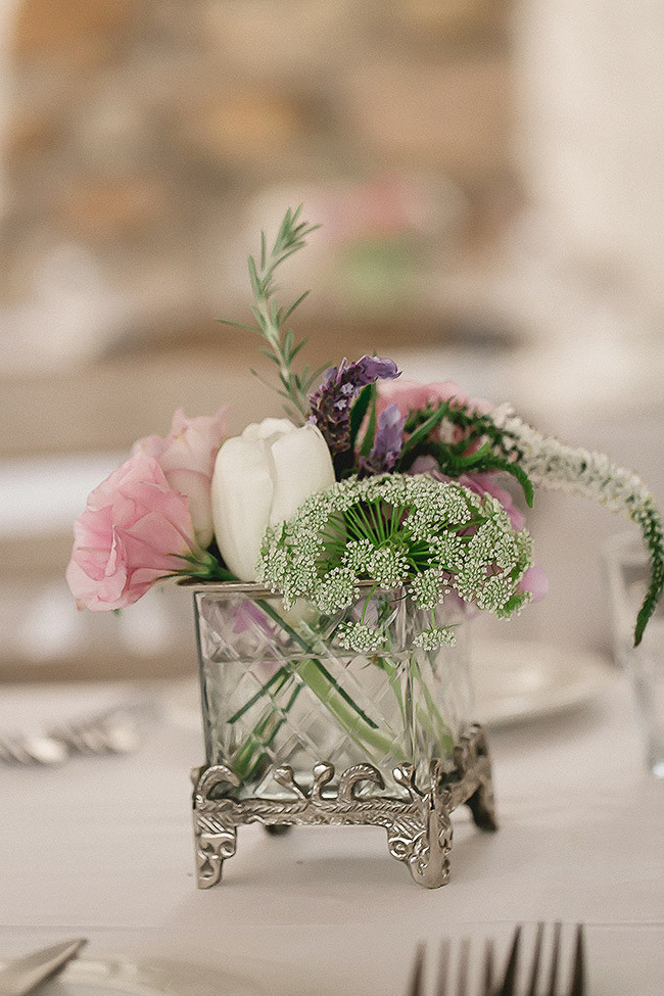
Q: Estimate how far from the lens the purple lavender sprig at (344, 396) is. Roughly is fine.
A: 609 millimeters.
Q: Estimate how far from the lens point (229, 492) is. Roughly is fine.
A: 601 millimeters.
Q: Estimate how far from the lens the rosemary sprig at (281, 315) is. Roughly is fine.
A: 644 millimeters.
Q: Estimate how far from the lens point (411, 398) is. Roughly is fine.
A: 649 millimeters.
